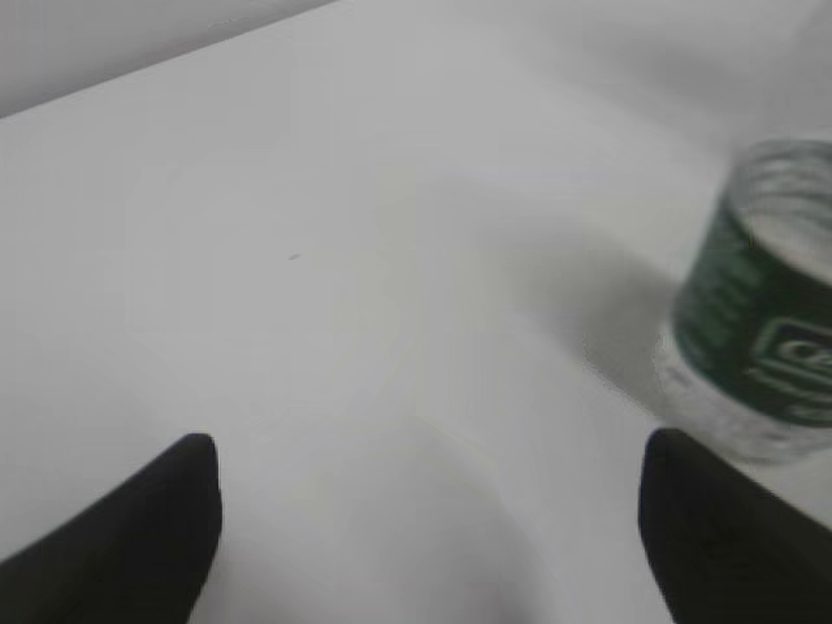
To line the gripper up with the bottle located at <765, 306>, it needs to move eight centimetres to the right.
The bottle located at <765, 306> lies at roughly fifteen centimetres from the camera.
